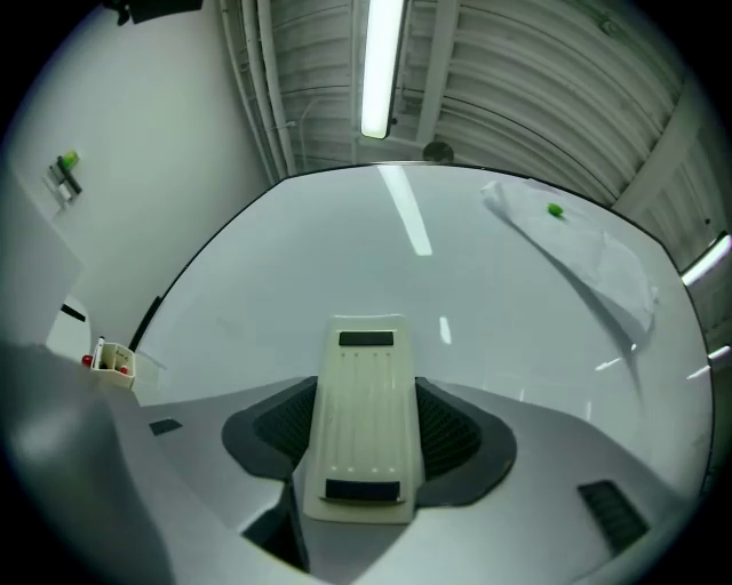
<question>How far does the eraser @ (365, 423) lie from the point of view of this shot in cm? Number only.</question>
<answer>8.7</answer>
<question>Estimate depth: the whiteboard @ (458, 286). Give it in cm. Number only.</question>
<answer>15.9</answer>
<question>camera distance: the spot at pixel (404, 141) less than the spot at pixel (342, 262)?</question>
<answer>No.</answer>
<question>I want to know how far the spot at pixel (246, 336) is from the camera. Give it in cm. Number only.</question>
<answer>17.9</answer>
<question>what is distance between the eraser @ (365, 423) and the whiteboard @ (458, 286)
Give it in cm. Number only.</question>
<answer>14.2</answer>
